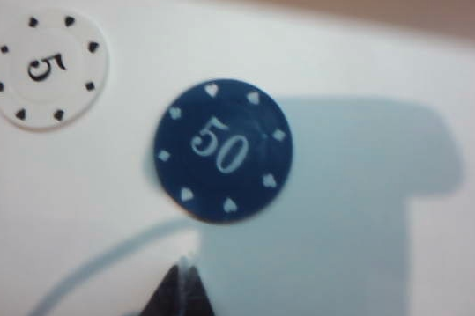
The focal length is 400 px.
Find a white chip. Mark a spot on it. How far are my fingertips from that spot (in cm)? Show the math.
Where the fingertips would meet: at (183, 267), depth ≈ 9.6 cm
White chip: at (50, 62), depth ≈ 12.5 cm
Ahead = object depth - fingertip depth = 12.5 - 9.6 = 2.9 cm
Right of the fingertips ≈ -4.4 cm
Down from the fingertips ≈ -5.2 cm
Distance = √(ahead² + right² + down²) = √(2.9² + (-4.4)² + (-5.2)²) = 7.4 cm
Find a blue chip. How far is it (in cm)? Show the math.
Location: (222, 152)
Edges: (174, 199), (273, 100)
Apparent span = √((273 - 174)² + (199 - 100)²) = 140 px
Actual span ≈ 3.8 cm
Depth = focal length · actual span / apparent span = 400 · 3.8 / 140 = 10.9 cm
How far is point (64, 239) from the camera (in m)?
0.114
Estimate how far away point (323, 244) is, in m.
0.103
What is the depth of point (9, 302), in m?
0.113
